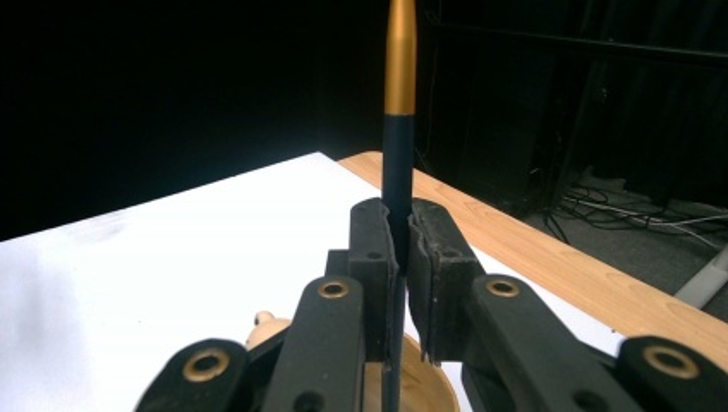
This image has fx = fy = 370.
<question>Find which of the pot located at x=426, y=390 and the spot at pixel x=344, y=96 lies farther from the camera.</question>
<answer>spot at pixel x=344, y=96</answer>
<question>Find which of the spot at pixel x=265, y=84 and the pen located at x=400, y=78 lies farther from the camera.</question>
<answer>spot at pixel x=265, y=84</answer>
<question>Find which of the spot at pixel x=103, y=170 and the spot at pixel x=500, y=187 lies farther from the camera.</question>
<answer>spot at pixel x=500, y=187</answer>
